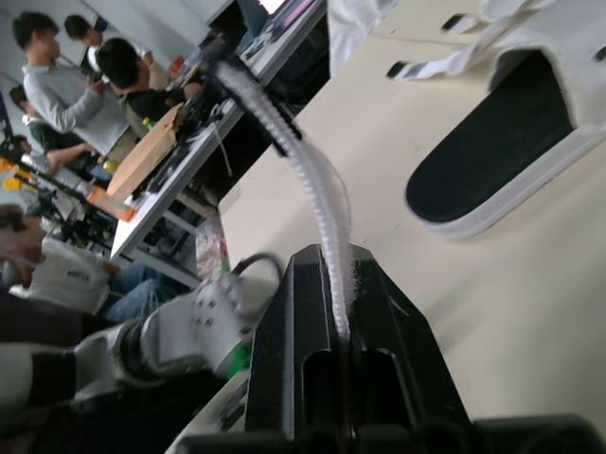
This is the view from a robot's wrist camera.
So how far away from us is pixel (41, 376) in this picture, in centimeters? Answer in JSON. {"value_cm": 31.3}
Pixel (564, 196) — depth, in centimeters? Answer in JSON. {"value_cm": 21.8}
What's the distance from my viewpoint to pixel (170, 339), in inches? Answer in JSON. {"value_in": 12.4}
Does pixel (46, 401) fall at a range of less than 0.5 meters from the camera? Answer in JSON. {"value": true}
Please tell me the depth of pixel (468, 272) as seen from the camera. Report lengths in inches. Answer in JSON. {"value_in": 9.3}
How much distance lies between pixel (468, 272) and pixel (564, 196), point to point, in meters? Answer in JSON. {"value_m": 0.072}
